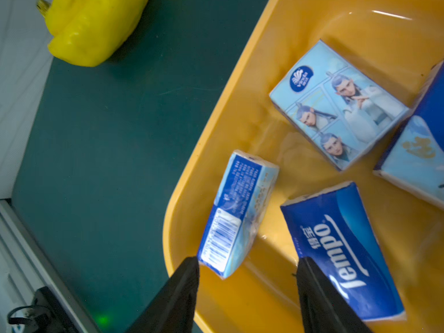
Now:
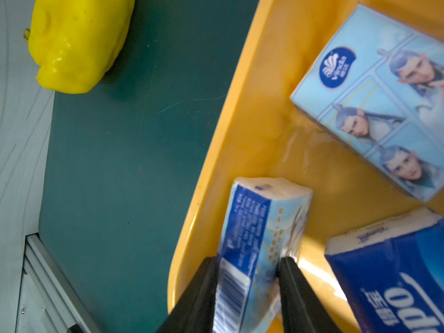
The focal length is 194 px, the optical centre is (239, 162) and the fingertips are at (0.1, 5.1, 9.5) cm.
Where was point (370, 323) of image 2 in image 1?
[304, 248]
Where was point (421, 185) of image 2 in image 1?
[341, 159]
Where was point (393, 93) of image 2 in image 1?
[332, 100]
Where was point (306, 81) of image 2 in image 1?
[280, 85]
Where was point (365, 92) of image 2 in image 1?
[316, 97]
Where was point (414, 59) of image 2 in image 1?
[346, 81]
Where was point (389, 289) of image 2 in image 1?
[317, 225]
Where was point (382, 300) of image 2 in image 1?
[312, 232]
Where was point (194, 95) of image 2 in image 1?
[193, 85]
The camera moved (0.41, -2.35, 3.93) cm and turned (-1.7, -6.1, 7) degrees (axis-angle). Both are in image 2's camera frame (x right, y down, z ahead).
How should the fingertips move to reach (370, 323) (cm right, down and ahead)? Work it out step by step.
Same point in image 1: (304, 248)
Lens distortion: small
Corrected for the turn = (304, 248) rotated by (1.7, 6.1, -7) degrees = (337, 235)
Shift in y = 235 - 323 = -88 px
Pixels from centre = 235 - 162 = 73 px
Depth = (focal length * move down - pixels from centre * move ahead) / shift = (194 * (-2.35) - 73 * 3.93) / (-88) = (-455.9 - 286.89) / (-88) = -742.79 / (-88) = 8.4 cm
Right of the camera ≈ 5.7 cm
Down from the camera ≈ 6.6 cm
From the fingertips = (right, down, depth) - fingertips = (5.7, 6.6, 8.4) - (0.1, 5.1, 9.5) = (5.6, 1.5, -1.1) cm
Would the fingertips close on that exact spot? no
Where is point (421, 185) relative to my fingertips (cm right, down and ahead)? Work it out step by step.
Same point in image 1: (341, 159)
Lens distortion: small
Corrected for the turn = (341, 159) rotated by (1.7, 6.1, -7) degrees = (368, 138)
Shift in x = 368 - 421 = -53 px
Pixels from centre = 368 - 239 = 129 px
Depth = (focal length * move right - pixels from centre * move ahead) / shift = (194 * 0.41 - 129 * 3.93) / (-53) = (79.54 - 506.97) / (-53) = -427.43 / (-53) = 8.1 cm
Right of the camera = (x - centre x) * depth / focal length = (421 - 239) * 8.1 / 194 = 7.6 cm
Down from the camera = (y - centre y) * depth / focal length = (185 - 162) * 8.1 / 194 = 1.0 cm
From the fingertips = (right, down, depth) - fingertips = (7.6, 1.0, 8.1) - (0.1, 5.1, 9.5) = (7.5, -4.1, -1.4) cm
Would the fingertips close on that exact spot? no
